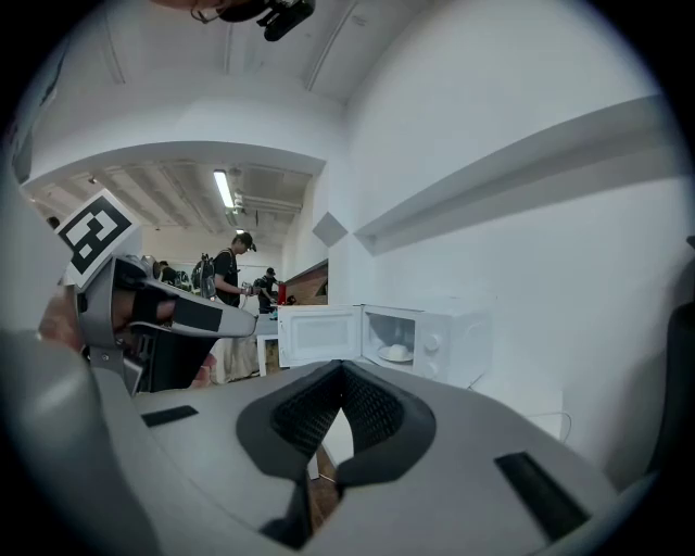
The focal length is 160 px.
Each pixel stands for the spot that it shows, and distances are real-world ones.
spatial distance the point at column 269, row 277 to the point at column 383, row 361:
4.18 m
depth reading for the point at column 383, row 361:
0.58 m
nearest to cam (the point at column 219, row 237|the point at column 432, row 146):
the point at column 432, row 146
